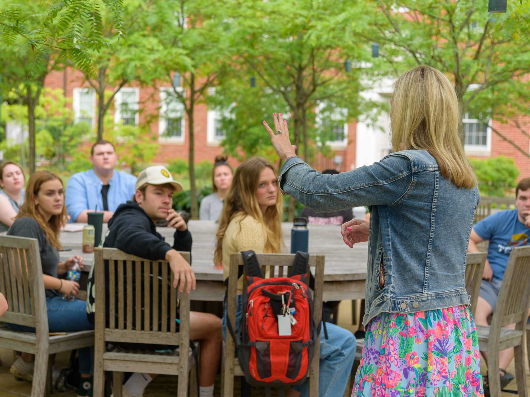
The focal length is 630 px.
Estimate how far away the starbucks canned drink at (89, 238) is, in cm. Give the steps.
Edge pixels: (88, 224), (88, 252)
Physical size ≈ 19.7 cm
Size in the image = 252 − 224 = 28 px
Depth = focal length × physical size ÷ size in the image = 630 × 19.7 ÷ 28 = 443.2 cm
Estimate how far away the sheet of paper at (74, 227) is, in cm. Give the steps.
Edge pixels: (61, 229), (87, 224)
Physical size ≈ 23.1 cm
Size in the image = √((87 − 61)² + (229 − 224)²) = 26 px
Depth = focal length × physical size ÷ size in the image = 630 × 23.1 ÷ 26 = 559.7 cm
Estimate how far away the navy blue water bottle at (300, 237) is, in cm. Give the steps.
Edge pixels: (300, 216), (299, 251)
Physical size ≈ 21.3 cm
Size in the image = √((300 − 299)² + (251 − 216)²) = 35 px
Depth = focal length × physical size ÷ size in the image = 630 × 21.3 ÷ 35 = 383.4 cm
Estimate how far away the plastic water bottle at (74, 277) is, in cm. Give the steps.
Edge pixels: (76, 260), (69, 299)
Physical size ≈ 25.1 cm
Size in the image = √((76 − 69)² + (299 − 260)²) = 40 px
Depth = focal length × physical size ÷ size in the image = 630 × 25.1 ÷ 40 = 395.3 cm
